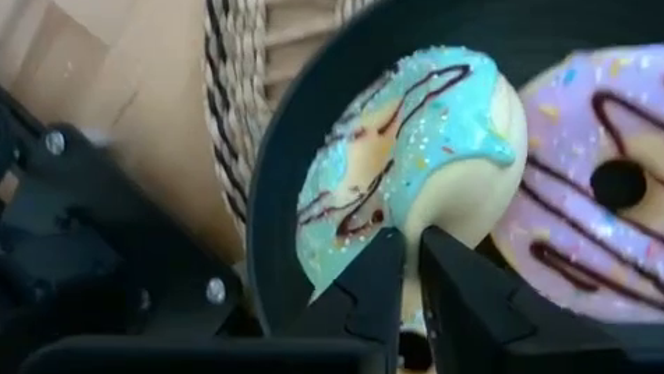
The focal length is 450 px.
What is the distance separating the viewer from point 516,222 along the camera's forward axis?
0.140 metres

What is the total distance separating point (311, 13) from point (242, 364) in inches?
7.07

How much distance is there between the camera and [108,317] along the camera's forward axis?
19.5cm

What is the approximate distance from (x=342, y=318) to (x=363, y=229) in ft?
0.206

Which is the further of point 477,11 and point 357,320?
point 477,11

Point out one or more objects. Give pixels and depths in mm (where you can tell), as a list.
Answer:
- pink donut (635, 183): 138 mm
- green-iced donut (389, 162)
- black plate (300, 120): 167 mm

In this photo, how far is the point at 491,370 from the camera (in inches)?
2.31

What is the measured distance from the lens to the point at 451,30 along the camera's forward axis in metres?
0.152

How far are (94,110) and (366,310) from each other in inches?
8.98

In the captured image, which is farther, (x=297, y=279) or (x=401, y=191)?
(x=297, y=279)

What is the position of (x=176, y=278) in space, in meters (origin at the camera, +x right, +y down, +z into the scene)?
(-0.070, 0.041, 0.209)

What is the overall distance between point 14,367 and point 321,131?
130 millimetres

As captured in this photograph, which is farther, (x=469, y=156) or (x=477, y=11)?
(x=477, y=11)

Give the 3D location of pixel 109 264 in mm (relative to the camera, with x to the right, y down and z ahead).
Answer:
(-93, 32, 194)

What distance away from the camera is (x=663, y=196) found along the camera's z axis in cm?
12.8

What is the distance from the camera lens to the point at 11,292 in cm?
16.4

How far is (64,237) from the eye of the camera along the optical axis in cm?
19.2

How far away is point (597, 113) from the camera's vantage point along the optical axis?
128mm
